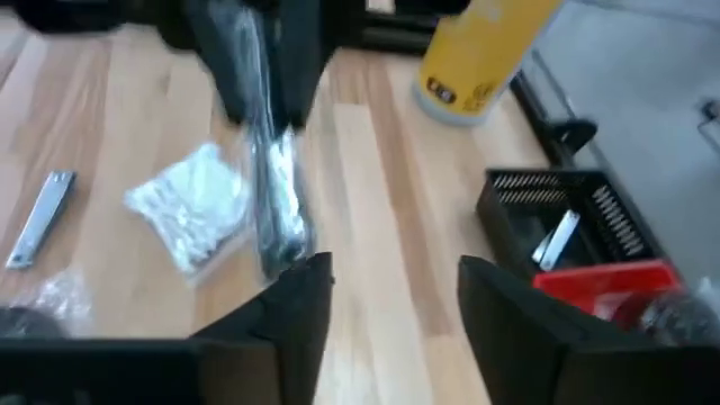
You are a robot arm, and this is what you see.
What's the z-distance of the wrapped case at (273, 203) from the camera, in cm? Answer in a sentence.
Answer:
The distance between the camera and the wrapped case at (273, 203) comes out to 9.8 cm.
From where this photo was taken, how far away is point (293, 255), in cm? Answer in a sentence.
Answer:
The depth at point (293, 255) is 9.8 cm.
Say which is more distant from the camera: point (520, 35) or point (566, 99). Answer in a sentence.
Answer:
Out of point (520, 35) and point (566, 99), the one further from the camera is point (566, 99).
Find the depth of point (394, 203). [cm] Answer in a sentence.
Answer:
Relative to the camera, point (394, 203) sits at a depth of 36.9 cm.
Tell me the depth offset from point (603, 270) to point (354, 152). [cm] Answer in a sentence.
Answer:
The camera's distance to point (354, 152) is greater than its distance to point (603, 270) by 8.0 cm.
How much distance separates the camera from point (432, 154), in cm? Answer in a sentence.
Answer:
The z-distance from the camera to point (432, 154) is 42.0 cm.
how far is the wrapped case at (273, 203) from point (354, 152) in real life
[cm] Answer in a sentence.
Answer:
A straight line from point (354, 152) to the wrapped case at (273, 203) would be 30.2 cm long.
